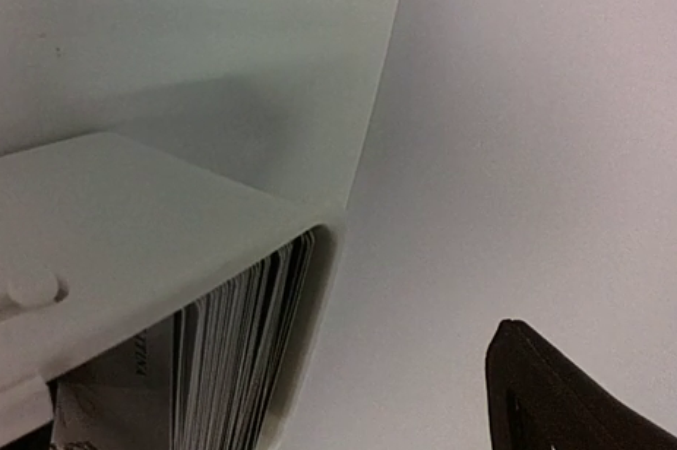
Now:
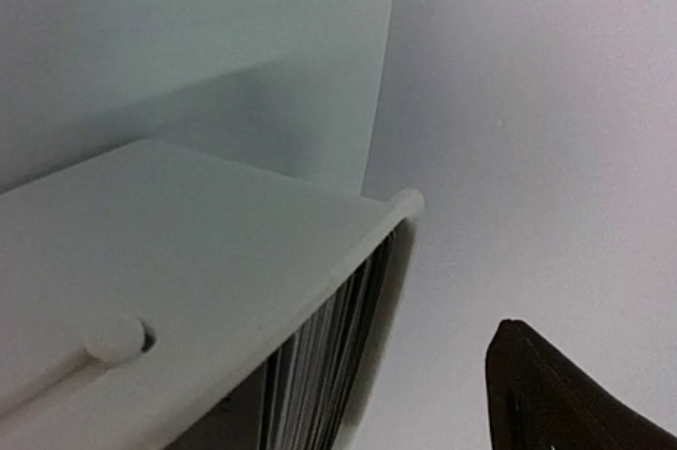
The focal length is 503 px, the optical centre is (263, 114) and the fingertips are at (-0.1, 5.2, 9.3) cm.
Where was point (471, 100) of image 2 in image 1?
[463, 119]
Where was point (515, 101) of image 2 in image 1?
[506, 122]
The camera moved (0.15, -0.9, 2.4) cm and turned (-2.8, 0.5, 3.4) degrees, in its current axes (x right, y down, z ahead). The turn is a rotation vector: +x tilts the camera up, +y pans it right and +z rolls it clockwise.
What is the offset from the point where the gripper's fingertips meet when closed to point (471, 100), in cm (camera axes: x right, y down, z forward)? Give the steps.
In image 1: (463, 119)
Lens distortion: small
Corrected for the turn = (463, 119) rotated by (2.8, -0.5, -3.4) degrees = (457, 83)
Shift in y = 83 - 100 = -17 px
Pixels from centre = 83 - 114 = -31 px
Depth = (focal length * move down - pixels from centre * move ahead) / shift = (503 * (-0.9) - (-31) * 2.4) / (-17) = (-452.7 - (-74.4)) / (-17) = -378.3 / (-17) = 22.3 cm
Right of the camera ~ 9.8 cm
Down from the camera ~ -0.7 cm
Offset = (right, down, depth) - fingertips = (9.8, -0.7, 22.3) - (-0.1, 5.2, 9.3) = (9.9, -5.9, 13.0) cm
Between the fingers? no
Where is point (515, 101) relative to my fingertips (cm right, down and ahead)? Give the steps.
In image 1: (506, 122)
Lens distortion: noticeable, but triangulation still works here
Corrected for the turn = (506, 122) rotated by (2.8, -0.5, -3.4) degrees = (500, 83)
Shift in y = 83 - 101 = -18 px
Pixels from centre = 83 - 114 = -31 px
Depth = (focal length * move down - pixels from centre * move ahead) / shift = (503 * (-0.9) - (-31) * 2.4) / (-18) = (-452.7 - (-74.4)) / (-18) = -378.3 / (-18) = 21.0 cm
Right of the camera ~ 11.5 cm
Down from the camera ~ -0.6 cm
Offset = (right, down, depth) - fingertips = (11.5, -0.6, 21.0) - (-0.1, 5.2, 9.3) = (11.6, -5.8, 11.7) cm
Between the fingers? no
